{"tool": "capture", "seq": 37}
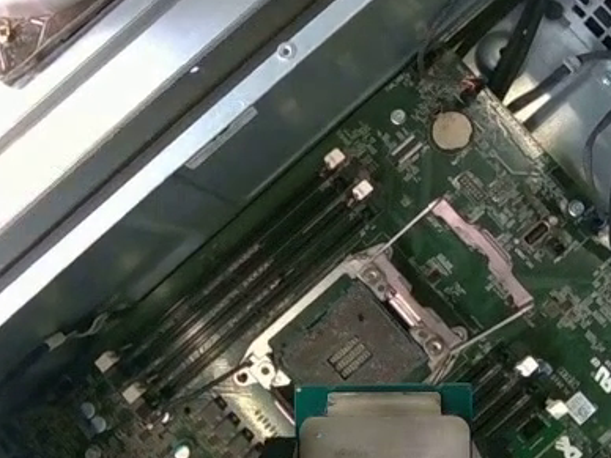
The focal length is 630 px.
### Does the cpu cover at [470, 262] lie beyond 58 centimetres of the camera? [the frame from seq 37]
no

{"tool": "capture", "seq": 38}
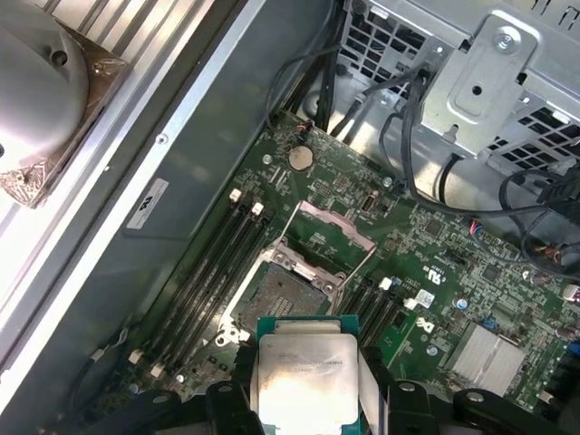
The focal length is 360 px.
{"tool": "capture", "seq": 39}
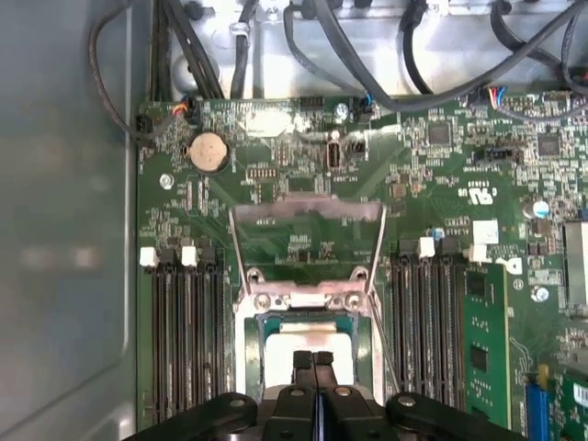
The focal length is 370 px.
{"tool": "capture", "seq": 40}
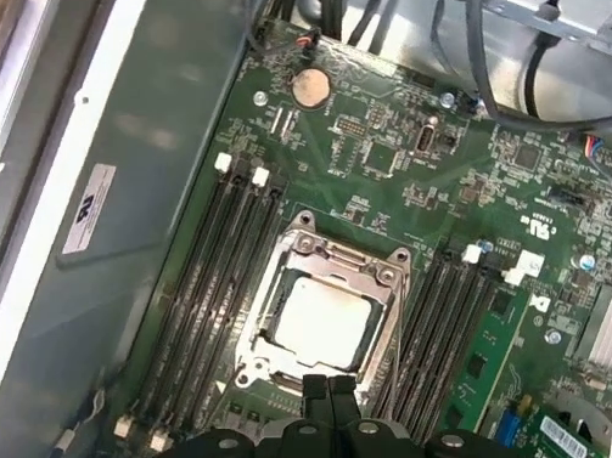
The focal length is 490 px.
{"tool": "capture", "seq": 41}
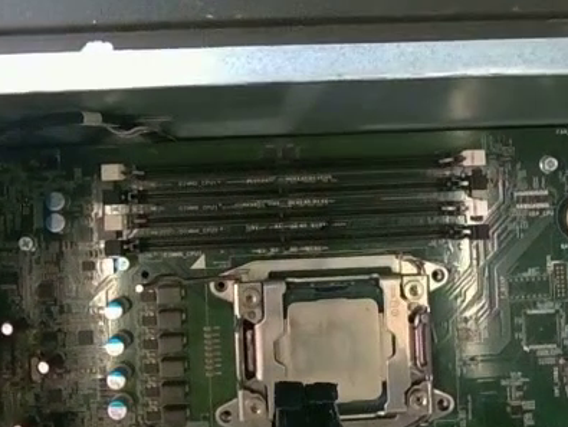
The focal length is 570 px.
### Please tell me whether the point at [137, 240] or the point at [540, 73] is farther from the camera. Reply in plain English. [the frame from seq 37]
My answer is the point at [540, 73].

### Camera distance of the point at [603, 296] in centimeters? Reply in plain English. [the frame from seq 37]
Roughly 30.2 centimetres.

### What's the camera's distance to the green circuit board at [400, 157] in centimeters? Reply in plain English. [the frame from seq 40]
About 26.0 centimetres from the camera.

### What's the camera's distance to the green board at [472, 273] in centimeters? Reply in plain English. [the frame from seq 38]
Depth: 29.0 centimetres.

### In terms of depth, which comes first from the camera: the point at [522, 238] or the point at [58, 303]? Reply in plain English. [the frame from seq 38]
The point at [58, 303] is nearer the lens.

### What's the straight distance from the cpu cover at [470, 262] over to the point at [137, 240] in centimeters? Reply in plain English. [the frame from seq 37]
About 16.0 centimetres apart.

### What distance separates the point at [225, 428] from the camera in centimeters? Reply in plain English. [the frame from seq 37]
That's 30.9 centimetres.

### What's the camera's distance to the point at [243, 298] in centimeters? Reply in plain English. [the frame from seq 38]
Around 29.0 centimetres.

